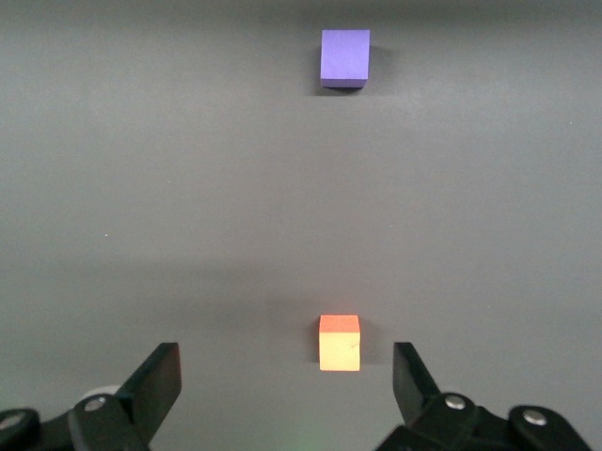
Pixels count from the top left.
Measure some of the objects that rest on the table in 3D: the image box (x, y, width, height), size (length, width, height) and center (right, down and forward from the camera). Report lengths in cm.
1. orange cube: [319, 315, 41, 56], [6.9, 5.8, 5.5], [6.1, 18.0, 57.0] cm

